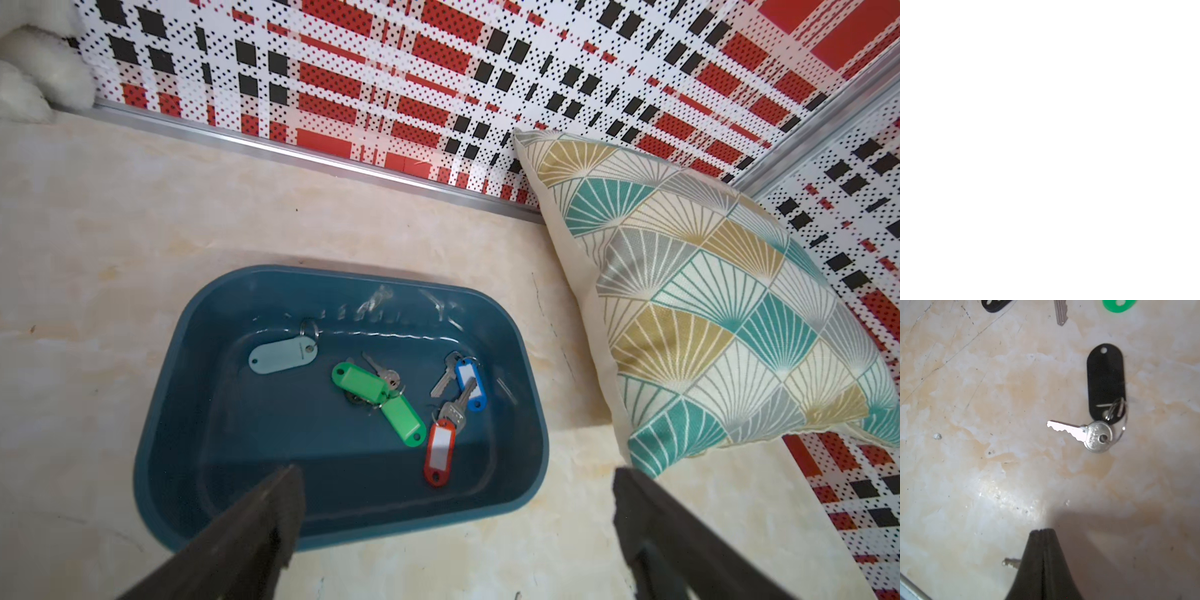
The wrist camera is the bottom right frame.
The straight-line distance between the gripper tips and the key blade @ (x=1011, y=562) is 37mm.
